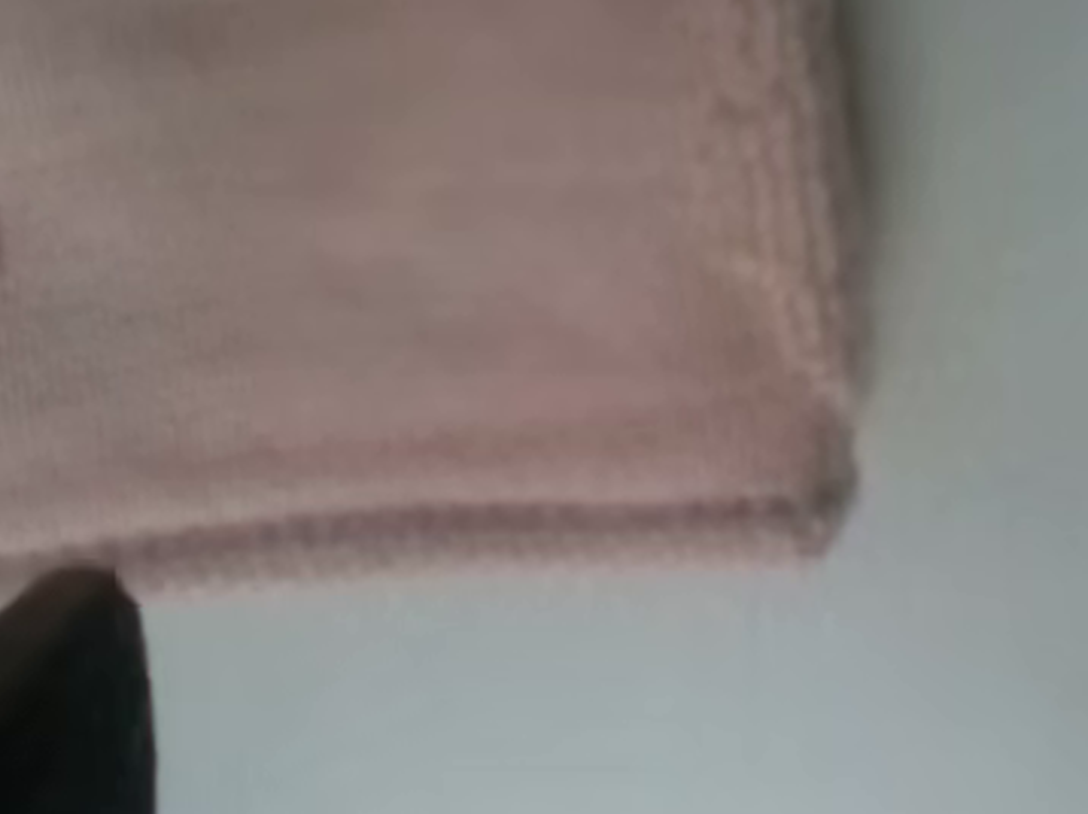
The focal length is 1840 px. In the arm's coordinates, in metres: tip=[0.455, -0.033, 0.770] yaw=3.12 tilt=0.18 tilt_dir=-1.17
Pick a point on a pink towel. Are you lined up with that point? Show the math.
Pink towel: pixel (256, 92)
Going straight down, the gripper lands at: (732, 480)
Offset right in the image ≈ -0.038 m
Offset up in the image ≈ 0.030 m
Image right, in the arm's axes = (cos(yaw), sin(yaw)) = (cos(3.12), sin(3.12)) = (-1.000, 0.022)
Image up, in the arm's axes = (-sin(yaw), cos(yaw)) = (-0.022, -1.000)
Move = offset right · image right + offset up · image up = -0.038 · (-1.000, 0.022) + 0.030 · (-0.022, -1.000) = (0.037, -0.031) m
Target = tip + move = (0.455, -0.033) + (0.037, -0.031) = (0.492, -0.064) m
Length of the move = √(0.037² + (-0.031)²) = 0.048 m
Lined up (within 0.02 m)? 0.048 ≥ 0.02, so no
